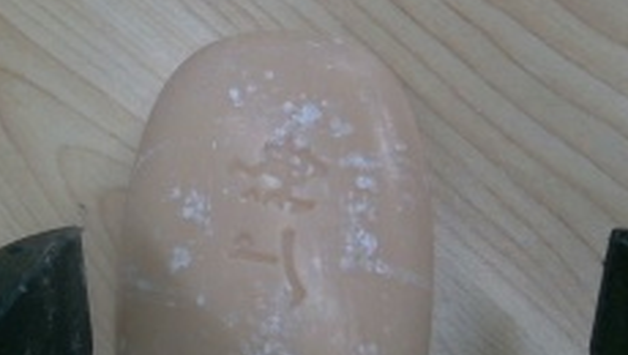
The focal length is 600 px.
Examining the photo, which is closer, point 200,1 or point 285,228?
point 285,228

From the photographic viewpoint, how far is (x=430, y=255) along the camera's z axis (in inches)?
4.27

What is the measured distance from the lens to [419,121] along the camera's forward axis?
139 mm

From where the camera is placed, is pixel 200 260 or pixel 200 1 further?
pixel 200 1

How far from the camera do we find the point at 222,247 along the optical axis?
99mm

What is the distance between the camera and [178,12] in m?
0.149

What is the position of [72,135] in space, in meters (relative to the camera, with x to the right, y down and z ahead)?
(-0.056, -0.010, 0.136)

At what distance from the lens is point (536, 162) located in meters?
0.136

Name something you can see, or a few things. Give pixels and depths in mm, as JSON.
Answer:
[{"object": "soap", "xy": [274, 266], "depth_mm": 97}]

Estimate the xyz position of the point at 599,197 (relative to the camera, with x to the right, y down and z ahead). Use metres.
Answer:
(0.063, 0.005, 0.133)

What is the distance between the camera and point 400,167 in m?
0.108

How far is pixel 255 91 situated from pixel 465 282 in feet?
0.194

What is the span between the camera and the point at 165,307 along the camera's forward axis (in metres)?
0.096

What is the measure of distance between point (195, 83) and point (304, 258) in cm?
4.1

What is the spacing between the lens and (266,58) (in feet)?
0.377

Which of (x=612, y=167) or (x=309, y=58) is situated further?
(x=612, y=167)

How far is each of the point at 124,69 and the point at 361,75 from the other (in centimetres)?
6.1

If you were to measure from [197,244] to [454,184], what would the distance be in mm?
62
